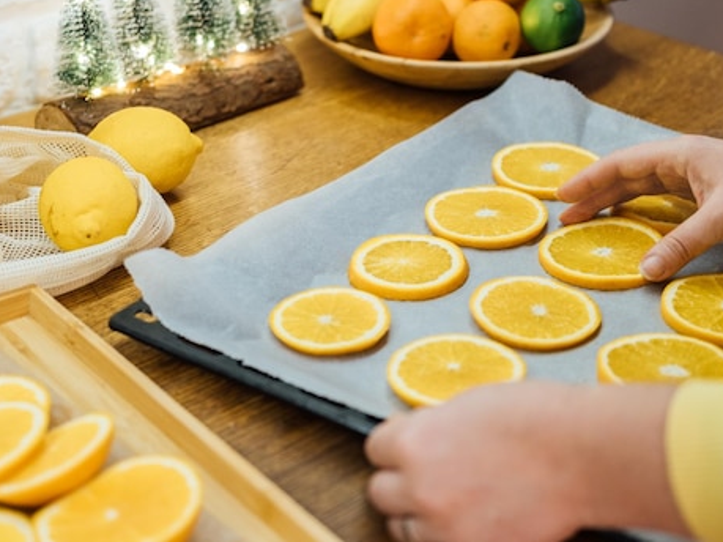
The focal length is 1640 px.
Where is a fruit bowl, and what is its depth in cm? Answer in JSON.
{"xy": [456, 66], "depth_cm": 110.1}
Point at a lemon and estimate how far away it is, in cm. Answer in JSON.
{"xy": [152, 144], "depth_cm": 99.1}
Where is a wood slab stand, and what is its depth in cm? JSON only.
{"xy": [189, 93], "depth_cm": 108.1}
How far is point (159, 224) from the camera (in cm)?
95.4
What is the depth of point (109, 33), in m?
1.053
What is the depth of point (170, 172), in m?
0.999
